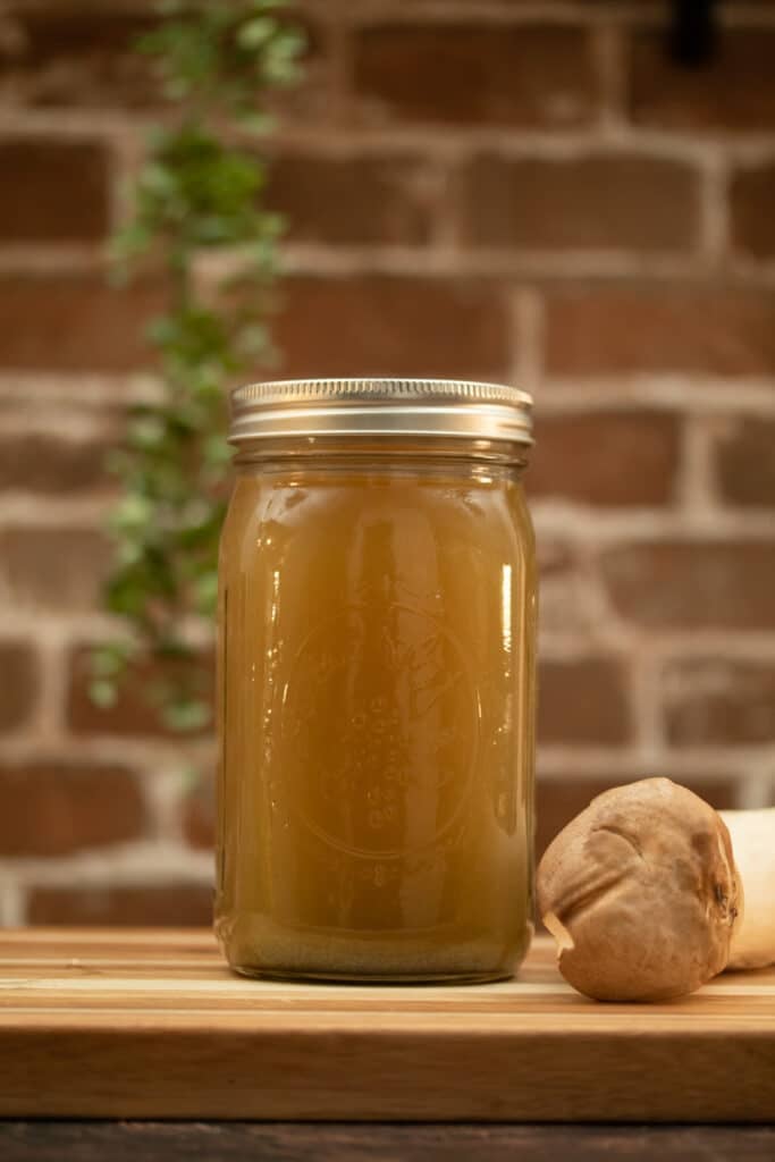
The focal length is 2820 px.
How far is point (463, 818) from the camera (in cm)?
80.8
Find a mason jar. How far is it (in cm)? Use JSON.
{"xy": [379, 681], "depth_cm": 80.1}
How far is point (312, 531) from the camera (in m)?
0.81
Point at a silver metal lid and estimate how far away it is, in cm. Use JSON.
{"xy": [380, 409], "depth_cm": 81.2}
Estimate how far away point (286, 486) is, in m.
0.82
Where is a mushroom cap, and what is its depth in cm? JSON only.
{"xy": [641, 892], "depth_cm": 78.8}
